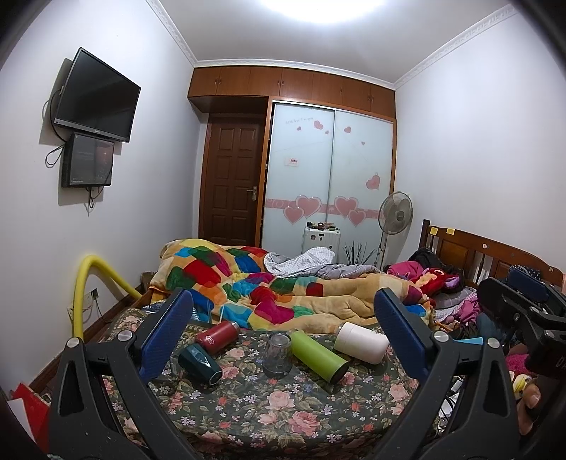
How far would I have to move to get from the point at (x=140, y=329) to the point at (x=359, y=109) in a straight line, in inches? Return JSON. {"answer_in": 108.3}
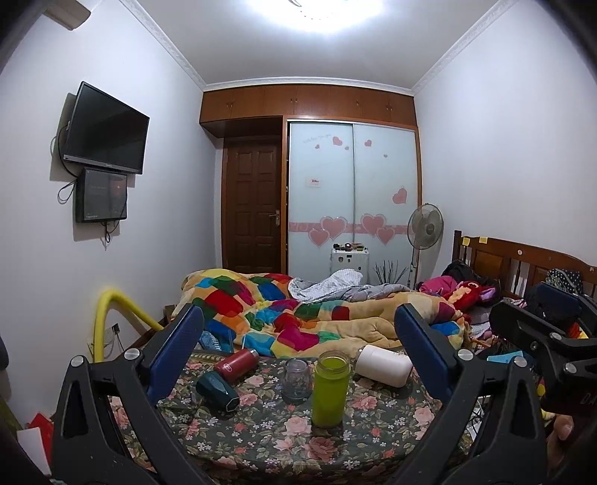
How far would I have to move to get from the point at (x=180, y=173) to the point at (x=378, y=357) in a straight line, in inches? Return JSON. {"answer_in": 89.1}
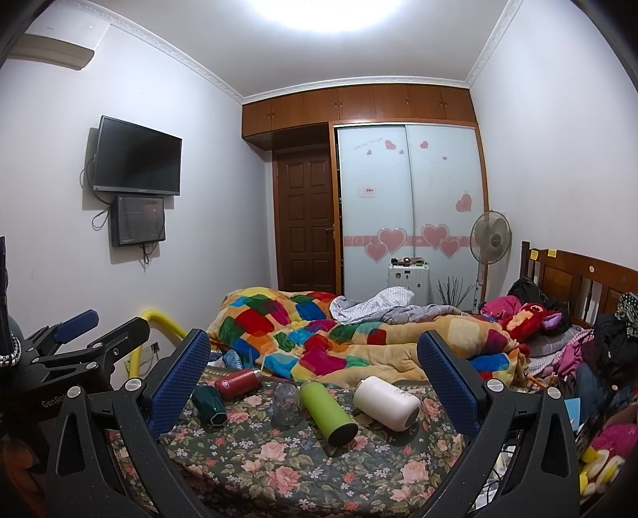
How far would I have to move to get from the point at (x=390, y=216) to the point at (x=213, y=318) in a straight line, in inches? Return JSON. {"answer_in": 74.4}
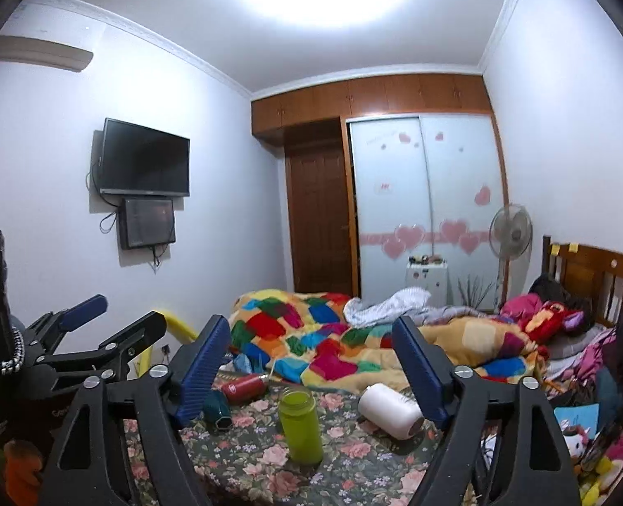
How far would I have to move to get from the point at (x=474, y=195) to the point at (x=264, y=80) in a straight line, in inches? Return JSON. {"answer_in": 92.9}
